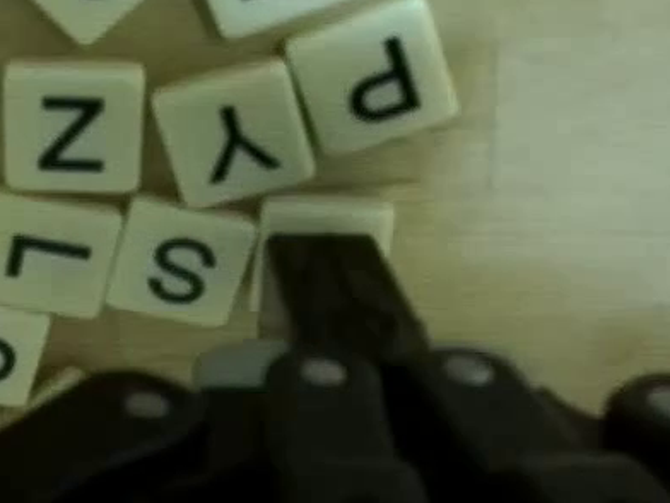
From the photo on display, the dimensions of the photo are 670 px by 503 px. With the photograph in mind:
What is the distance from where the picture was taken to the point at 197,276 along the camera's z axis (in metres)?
0.181

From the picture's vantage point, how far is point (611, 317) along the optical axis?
0.660 feet

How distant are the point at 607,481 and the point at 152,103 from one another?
0.084 metres

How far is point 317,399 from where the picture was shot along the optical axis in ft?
0.409

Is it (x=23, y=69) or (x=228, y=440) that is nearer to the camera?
(x=228, y=440)

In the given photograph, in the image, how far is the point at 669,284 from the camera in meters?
0.199

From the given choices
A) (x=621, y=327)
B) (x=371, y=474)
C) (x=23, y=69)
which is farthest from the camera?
(x=621, y=327)

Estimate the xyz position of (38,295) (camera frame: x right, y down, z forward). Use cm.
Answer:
(-4.3, 0.6, 17.9)

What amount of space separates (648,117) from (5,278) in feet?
0.301

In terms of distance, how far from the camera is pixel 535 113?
0.179 m

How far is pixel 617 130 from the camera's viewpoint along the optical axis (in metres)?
0.183

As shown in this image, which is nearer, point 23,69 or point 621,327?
point 23,69

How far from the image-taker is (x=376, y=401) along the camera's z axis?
126 millimetres

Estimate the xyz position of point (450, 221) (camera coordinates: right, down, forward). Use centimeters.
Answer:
(1.6, -0.4, 18.7)

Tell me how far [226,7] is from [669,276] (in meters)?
0.081

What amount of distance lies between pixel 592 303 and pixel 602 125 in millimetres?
31

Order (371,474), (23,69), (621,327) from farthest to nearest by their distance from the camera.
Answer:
(621,327) → (23,69) → (371,474)

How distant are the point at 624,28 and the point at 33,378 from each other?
0.326ft

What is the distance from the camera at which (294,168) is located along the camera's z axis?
0.568ft

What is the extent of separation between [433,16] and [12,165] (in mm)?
59

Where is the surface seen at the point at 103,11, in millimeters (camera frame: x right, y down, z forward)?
(-29, -31, 156)

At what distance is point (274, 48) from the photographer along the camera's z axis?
0.167m

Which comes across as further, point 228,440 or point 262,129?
point 262,129
